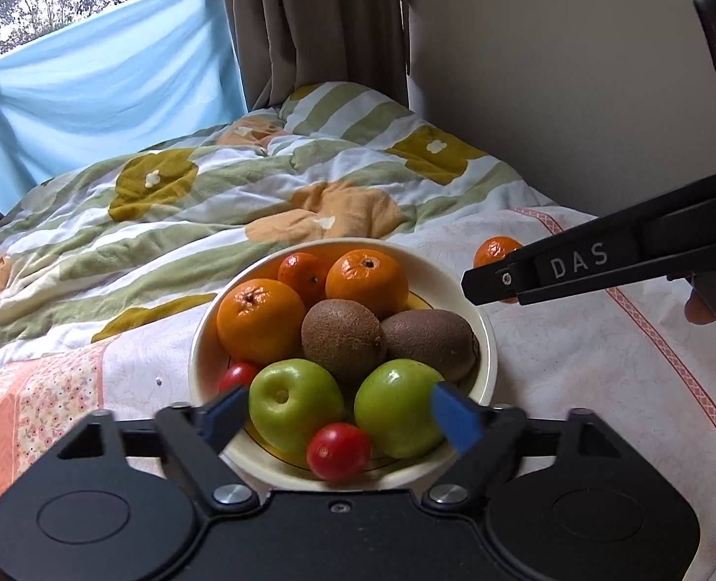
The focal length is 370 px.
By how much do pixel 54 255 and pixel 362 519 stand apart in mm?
938

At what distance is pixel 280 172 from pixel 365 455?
0.696 m

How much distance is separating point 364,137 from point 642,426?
0.937 metres

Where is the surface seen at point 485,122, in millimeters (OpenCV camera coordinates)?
(406, -531, 1019)

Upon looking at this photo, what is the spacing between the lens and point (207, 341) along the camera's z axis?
237 mm

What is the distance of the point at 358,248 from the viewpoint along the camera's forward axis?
30.1 centimetres

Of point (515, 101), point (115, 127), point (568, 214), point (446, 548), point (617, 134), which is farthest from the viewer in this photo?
point (115, 127)

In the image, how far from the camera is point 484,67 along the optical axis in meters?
0.912

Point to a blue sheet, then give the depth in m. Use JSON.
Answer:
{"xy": [100, 94], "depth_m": 0.966}

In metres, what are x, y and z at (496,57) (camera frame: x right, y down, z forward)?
(0.408, -0.680, 0.850)

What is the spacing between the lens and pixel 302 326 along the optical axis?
229 millimetres

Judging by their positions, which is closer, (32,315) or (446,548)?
(446,548)

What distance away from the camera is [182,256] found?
61.1cm

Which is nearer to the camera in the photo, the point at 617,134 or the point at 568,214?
the point at 568,214

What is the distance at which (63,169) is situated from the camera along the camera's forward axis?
1033 mm

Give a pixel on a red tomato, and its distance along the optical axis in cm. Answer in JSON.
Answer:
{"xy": [338, 450], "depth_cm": 16.8}

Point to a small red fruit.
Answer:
(238, 374)

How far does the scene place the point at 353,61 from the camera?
3.827 ft

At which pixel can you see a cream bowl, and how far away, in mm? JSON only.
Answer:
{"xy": [489, 343], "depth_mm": 226}

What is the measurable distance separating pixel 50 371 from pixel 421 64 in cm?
139.5

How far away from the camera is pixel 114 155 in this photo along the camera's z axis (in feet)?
3.686
